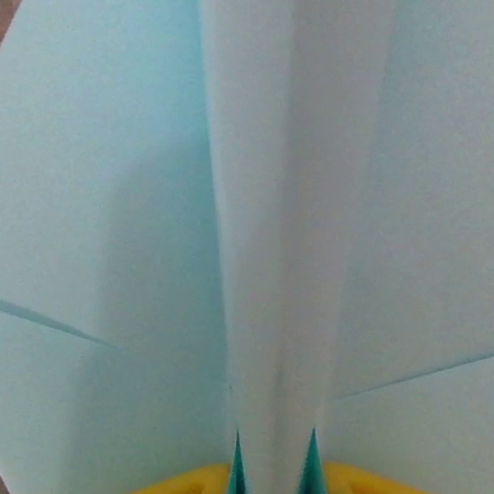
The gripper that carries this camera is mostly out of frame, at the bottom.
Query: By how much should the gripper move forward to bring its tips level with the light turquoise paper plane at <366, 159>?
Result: 2.9 cm
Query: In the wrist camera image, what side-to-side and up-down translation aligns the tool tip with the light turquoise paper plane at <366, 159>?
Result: right: 1.7 cm and up: 5.4 cm
